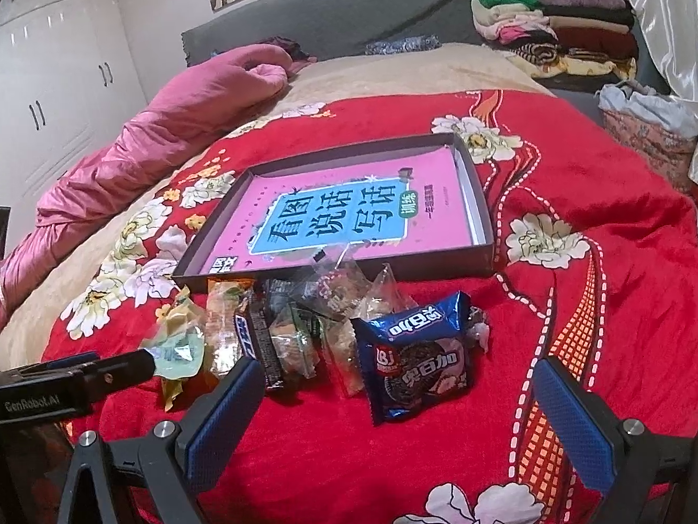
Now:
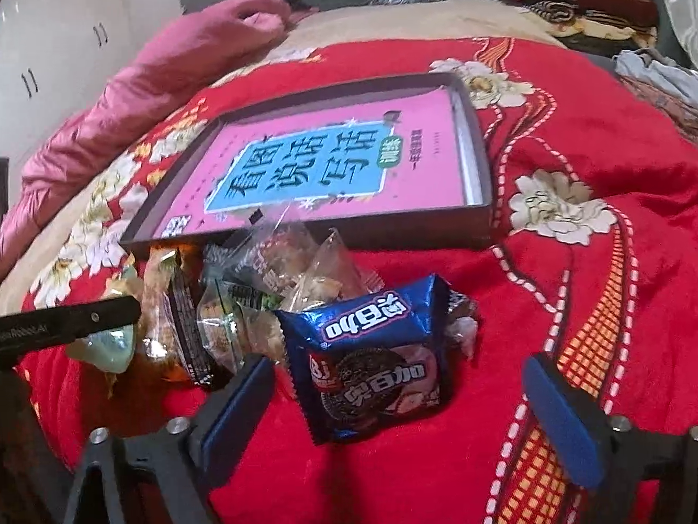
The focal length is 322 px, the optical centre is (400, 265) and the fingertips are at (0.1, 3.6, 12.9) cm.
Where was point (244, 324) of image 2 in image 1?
[314, 337]
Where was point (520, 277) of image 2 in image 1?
[517, 294]
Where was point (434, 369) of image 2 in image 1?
[462, 357]
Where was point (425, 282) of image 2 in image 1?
[452, 297]
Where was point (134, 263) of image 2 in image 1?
[189, 294]
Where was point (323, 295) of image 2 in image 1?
[380, 311]
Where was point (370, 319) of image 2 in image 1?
[419, 322]
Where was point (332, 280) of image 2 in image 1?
[384, 301]
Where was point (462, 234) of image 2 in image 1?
[472, 267]
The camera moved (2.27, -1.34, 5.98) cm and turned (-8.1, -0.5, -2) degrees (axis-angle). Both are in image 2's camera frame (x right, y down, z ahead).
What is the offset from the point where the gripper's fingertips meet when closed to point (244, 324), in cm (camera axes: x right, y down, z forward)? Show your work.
Match in image 1: (314, 337)
Lens distortion: too large to triangulate
Depth ≈ 15.3 cm
Right of the camera ≈ -8.2 cm
Down from the camera ≈ 3.1 cm
Offset = (right, down, depth) − fingertips = (-8.2, 3.1, 15.3) − (0.1, 3.6, 12.9) = (-8.3, -0.5, 2.4) cm
Between the fingers? no
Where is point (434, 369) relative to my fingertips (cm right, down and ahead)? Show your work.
Match in image 1: (462, 357)
Lens distortion: small
With the camera's turn undone = (462, 357) rotated by (8.1, 0.5, 2) degrees = (461, 312)
Disparity in y = 312 − 369 = -57 px
Pixels from centre = 312 − 265 = 47 px
Depth = (focal length × move down − pixels from centre × move ahead) ÷ disparity = (322 × (-1.34) − 47 × 5.98) ÷ (-57) = (-431.48 − 281.06) ÷ (-57) = -712.54 ÷ (-57) = 12.5 cm
Right of the camera ≈ 1.4 cm
Down from the camera ≈ 4.2 cm
Offset = (right, down, depth) − fingertips = (1.4, 4.2, 12.5) − (0.1, 3.6, 12.9) = (1.3, 0.6, -0.4) cm
Between the fingers? yes
